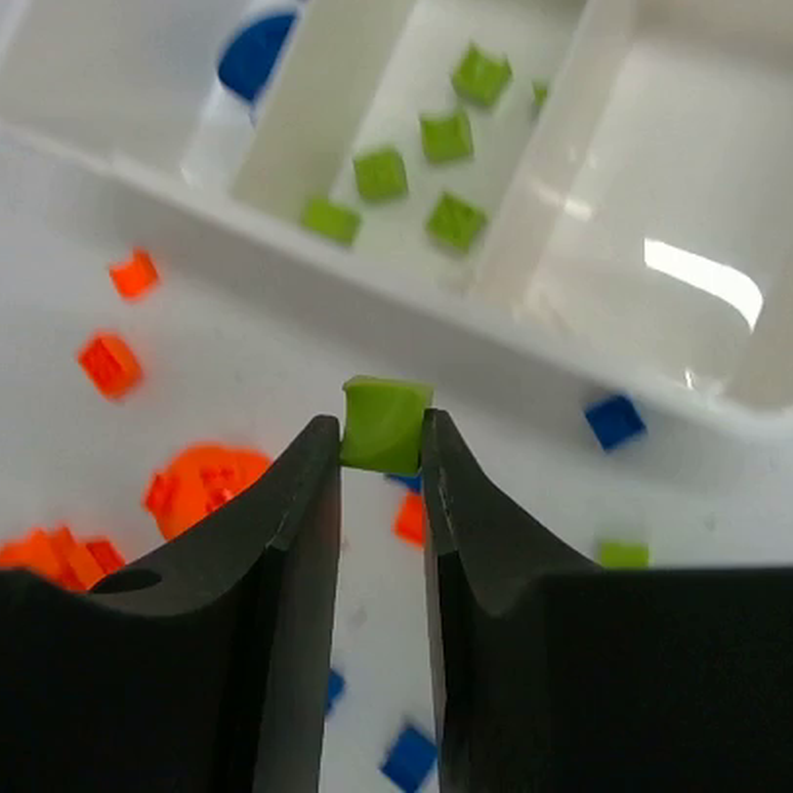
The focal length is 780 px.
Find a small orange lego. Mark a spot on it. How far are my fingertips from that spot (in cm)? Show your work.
Where the fingertips would meet: at (383, 429), depth ≈ 14.9 cm
Small orange lego: at (108, 362), depth ≈ 31.6 cm
Forward = object depth - fingertip depth = 31.6 - 14.9 = 16.7 cm
Right of the fingertips ≈ -11.8 cm
Down from the fingertips ≈ -0.6 cm
Total distance = sqrt(forward^2 + right^2 + down^2) = sqrt(16.7^2 + (-11.8)^2 + (-0.6)^2) = 20.5 cm
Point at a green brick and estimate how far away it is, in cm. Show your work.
Pixel: (381, 440)
Edge pixels: (377, 471), (390, 380)
Span in pixels = sqrt((390 - 377)^2 + (471 - 380)^2) = 92 px
True span ≈ 1.6 cm
Distance from the camera = focal length * true span / span in pixels = 780 * 1.6 / 92 = 13.6 cm
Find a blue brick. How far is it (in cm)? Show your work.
Pixel: (616, 422)
Edge pixels: (594, 432), (635, 410)
Span in pixels = sqrt((635 - 594)^2 + (432 - 410)^2) = 47 px
True span ≈ 1.5 cm
Distance from the camera = focal length * true span / span in pixels = 780 * 1.5 / 47 = 24.9 cm
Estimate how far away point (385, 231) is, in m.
0.29
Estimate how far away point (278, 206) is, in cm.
27.0
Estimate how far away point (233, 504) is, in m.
0.10
